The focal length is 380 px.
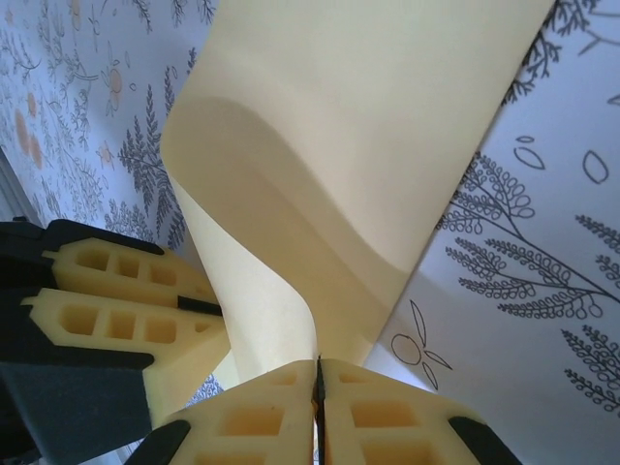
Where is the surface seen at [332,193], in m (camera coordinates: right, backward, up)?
(0.005, -0.101, 0.010)

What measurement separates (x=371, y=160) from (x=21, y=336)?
0.099 meters

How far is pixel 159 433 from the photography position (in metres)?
0.059

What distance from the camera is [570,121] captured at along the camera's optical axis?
0.064m

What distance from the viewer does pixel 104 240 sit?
5.43 inches

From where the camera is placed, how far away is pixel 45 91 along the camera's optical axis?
264 mm

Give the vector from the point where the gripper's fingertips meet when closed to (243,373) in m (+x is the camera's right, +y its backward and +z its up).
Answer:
(-0.025, -0.039, -0.014)

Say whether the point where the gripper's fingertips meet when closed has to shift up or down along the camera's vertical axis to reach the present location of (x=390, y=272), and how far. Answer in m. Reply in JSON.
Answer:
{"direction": "up", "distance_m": 0.025}

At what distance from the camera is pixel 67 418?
0.106 m

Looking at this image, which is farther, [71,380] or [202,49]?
[202,49]

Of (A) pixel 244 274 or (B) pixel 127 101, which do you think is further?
(B) pixel 127 101

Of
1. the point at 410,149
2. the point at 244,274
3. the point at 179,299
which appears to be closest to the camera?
the point at 410,149

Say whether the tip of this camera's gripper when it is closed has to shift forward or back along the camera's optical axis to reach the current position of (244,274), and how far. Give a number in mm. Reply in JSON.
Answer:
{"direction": "forward", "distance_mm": 21}

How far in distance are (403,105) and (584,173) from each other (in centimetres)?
3.8

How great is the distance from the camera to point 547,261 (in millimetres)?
71

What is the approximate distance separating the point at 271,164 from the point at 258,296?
40 millimetres

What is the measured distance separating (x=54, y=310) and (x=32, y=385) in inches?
0.78

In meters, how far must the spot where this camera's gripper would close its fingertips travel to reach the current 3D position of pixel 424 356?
0.027

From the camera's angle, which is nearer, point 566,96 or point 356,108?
point 566,96

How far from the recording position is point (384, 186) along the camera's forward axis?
0.302ft

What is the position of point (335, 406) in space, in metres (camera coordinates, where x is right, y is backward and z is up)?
(0.004, -0.067, -0.031)

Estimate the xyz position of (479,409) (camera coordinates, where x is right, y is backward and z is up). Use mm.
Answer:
(38, -86, -41)

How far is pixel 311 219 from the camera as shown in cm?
10.7

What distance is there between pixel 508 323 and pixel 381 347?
3.5cm

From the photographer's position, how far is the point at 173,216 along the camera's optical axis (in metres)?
0.169

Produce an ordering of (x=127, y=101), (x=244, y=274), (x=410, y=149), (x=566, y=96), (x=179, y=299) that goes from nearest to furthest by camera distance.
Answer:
(x=566, y=96), (x=410, y=149), (x=244, y=274), (x=179, y=299), (x=127, y=101)

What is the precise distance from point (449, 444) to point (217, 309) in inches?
4.01
